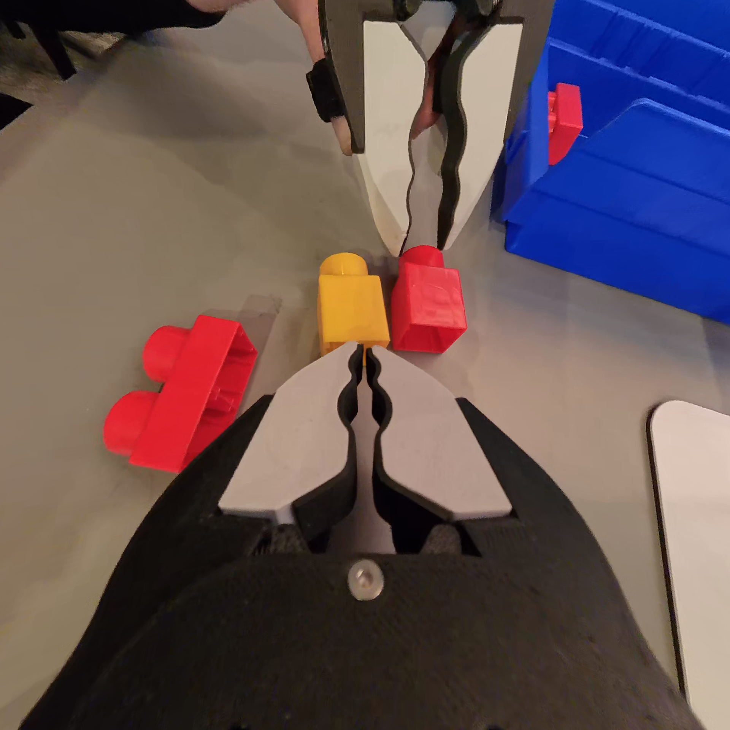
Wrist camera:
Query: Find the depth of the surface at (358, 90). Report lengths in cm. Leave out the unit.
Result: 12.4
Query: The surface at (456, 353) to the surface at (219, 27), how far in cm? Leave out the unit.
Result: 34.9
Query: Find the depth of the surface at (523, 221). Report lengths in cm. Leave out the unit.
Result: 19.7
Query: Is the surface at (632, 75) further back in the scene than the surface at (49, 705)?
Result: Yes
